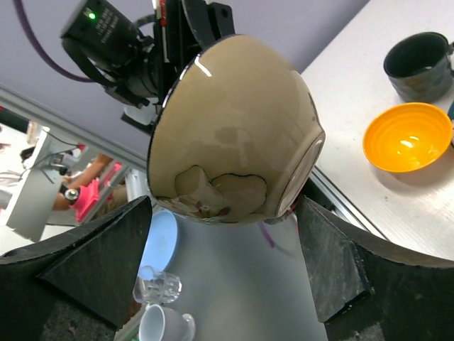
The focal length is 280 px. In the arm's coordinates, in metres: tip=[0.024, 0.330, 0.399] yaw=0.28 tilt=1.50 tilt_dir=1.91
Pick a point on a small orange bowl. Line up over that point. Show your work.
Small orange bowl: pixel (410, 135)
Going straight down, the gripper lands at: (222, 203)
Error right in the image ~ 0.079 m
Error up in the image ~ 0.243 m
Image right, in the arm's axes = (cos(yaw), sin(yaw)) = (cos(0.28), sin(0.28)) = (0.961, 0.276)
Image up, in the arm's axes = (-sin(yaw), cos(yaw)) = (-0.276, 0.961)
Move = error right * image right + error up * image up = 0.079 * (0.961, 0.276) + 0.243 * (-0.276, 0.961) = (0.009, 0.255) m
Target = tip + move = (0.024, 0.330) + (0.009, 0.255) = (0.033, 0.585) m
Distance to move = sqrt(0.009**2 + 0.255**2) = 0.255 m
Lined up before moving (within 0.02 m)? 0.255 >= 0.02, so no
